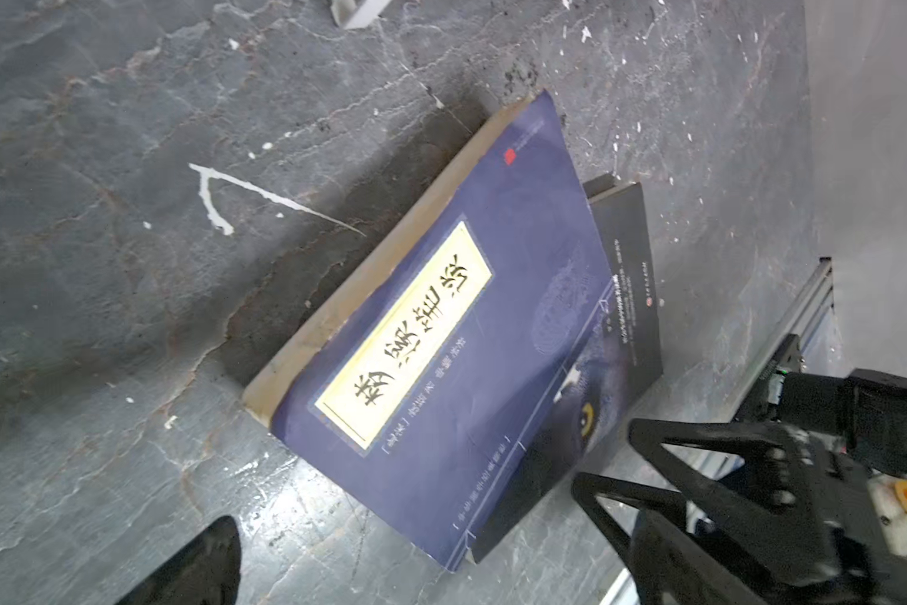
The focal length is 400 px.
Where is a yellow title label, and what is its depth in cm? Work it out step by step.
Location: (386, 366)
Edges: (339, 427), (477, 249)
Apparent size = √((477 − 339)² + (427 − 249)²) = 225 px
Actual size ≈ 9.0 cm
Depth = focal length × actual size / apparent size = 400 × 9.0 / 225 = 16.0 cm
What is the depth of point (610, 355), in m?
0.27
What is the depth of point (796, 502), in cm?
16.9
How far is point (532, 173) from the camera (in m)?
0.19
